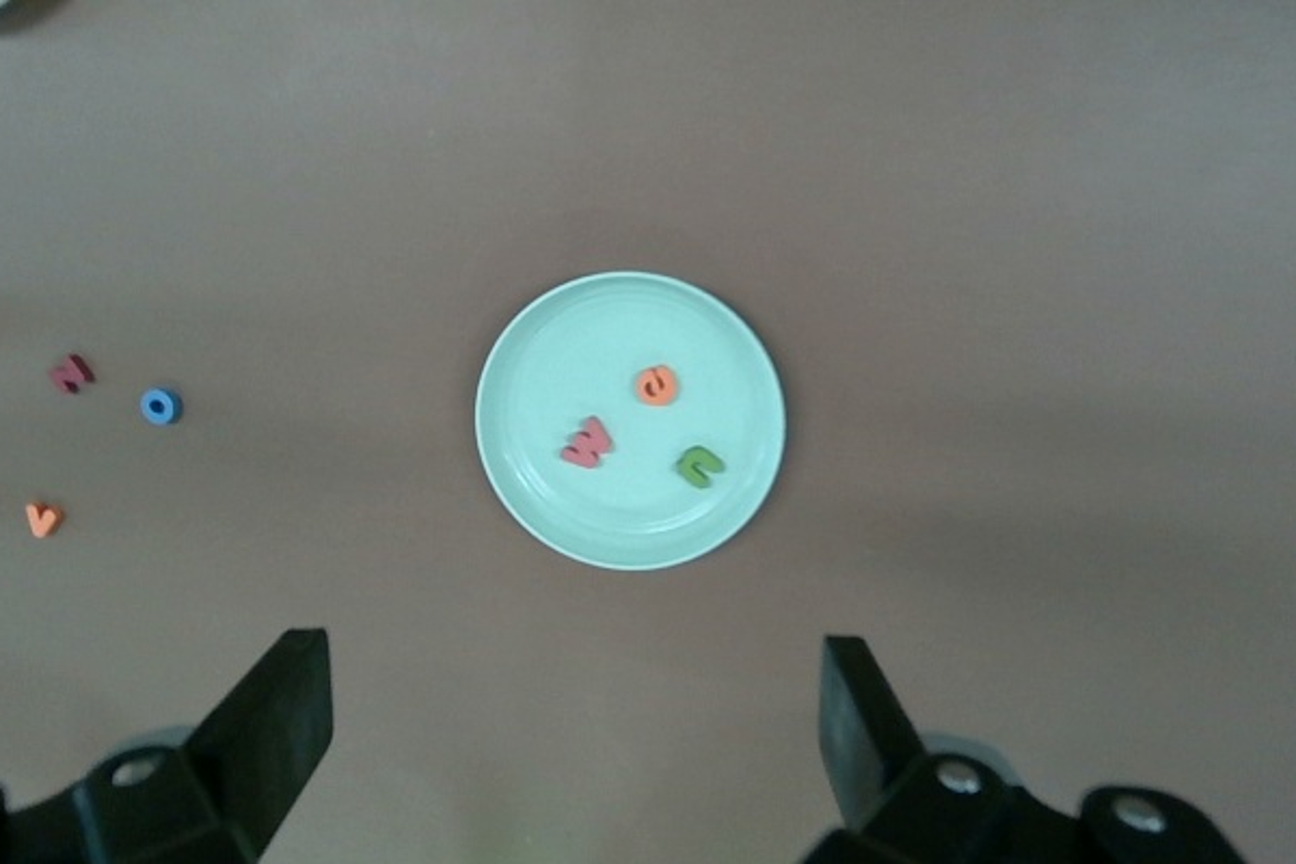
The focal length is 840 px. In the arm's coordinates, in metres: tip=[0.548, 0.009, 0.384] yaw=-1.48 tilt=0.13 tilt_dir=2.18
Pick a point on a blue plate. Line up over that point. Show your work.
Blue plate: at (629, 502)
Going straight down, the gripper lands at: (682, 336)
Error right in the image ≈ -0.036 m
Error up in the image ≈ -0.114 m
Image right, in the arm's axes = (cos(yaw), sin(yaw)) = (cos(-1.48), sin(-1.48)) = (0.091, -0.996)
Image up, in the arm's axes = (-sin(yaw), cos(yaw)) = (0.996, 0.091)
Move = error right × image right + error up × image up = -0.036 × (0.091, -0.996) + (-0.114) × (0.996, 0.091) = (-0.117, 0.025) m
New position = tip + move = (0.548, 0.009) + (-0.117, 0.025) = (0.431, 0.034) m
Length of the move = √((-0.117)² + 0.025²) = 0.120 m
Lined up to begin with (within 0.02 m)? 0.120 ≥ 0.02, so no
